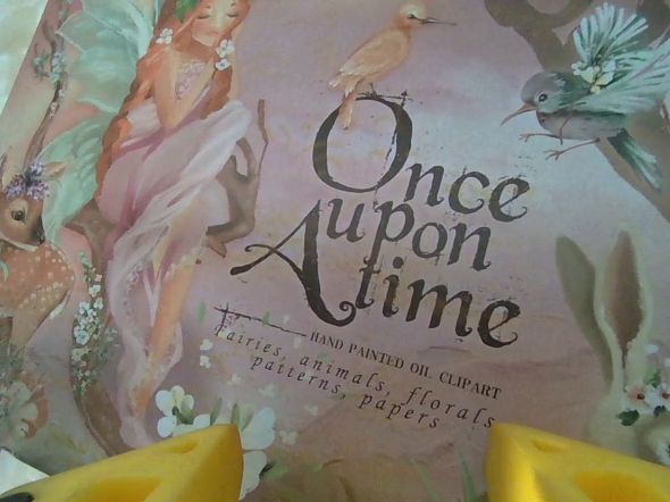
* **approach-axis distance from the fingertips to the box lid at (375, 170) (cm):** 4.4
* **sideways and up-down end effector shift to the box lid at (375, 170) (cm; count right and up as positive):** [+0.2, +4.8]
